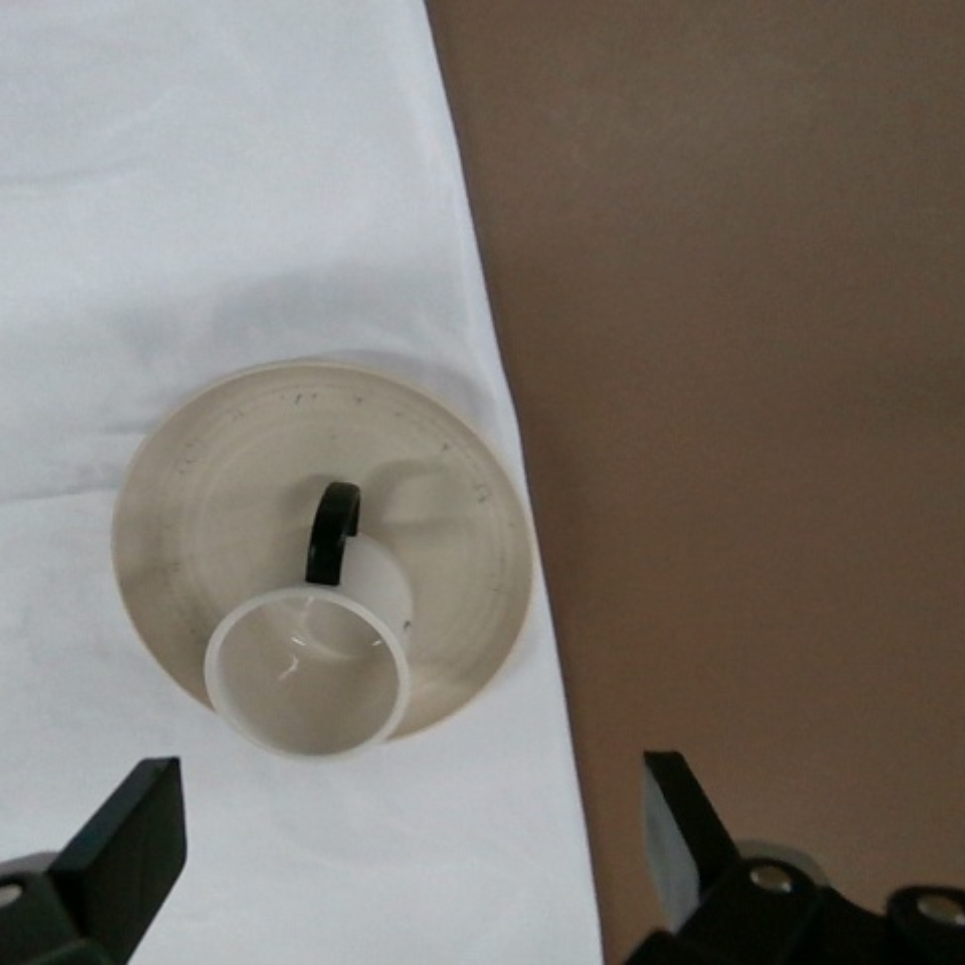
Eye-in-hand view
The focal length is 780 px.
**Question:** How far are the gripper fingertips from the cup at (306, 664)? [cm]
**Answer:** I estimate 29.9 centimetres.

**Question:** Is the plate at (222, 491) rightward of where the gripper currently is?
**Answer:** no

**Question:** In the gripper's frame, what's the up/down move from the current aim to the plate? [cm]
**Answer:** 2.6 centimetres up relative to the gripper axis.

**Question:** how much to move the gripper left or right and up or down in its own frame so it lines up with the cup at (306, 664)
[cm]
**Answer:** Go 7.8 centimetres left and 7.6 centimetres down.

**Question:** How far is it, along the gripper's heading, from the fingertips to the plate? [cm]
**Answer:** About 26.5 centimetres.

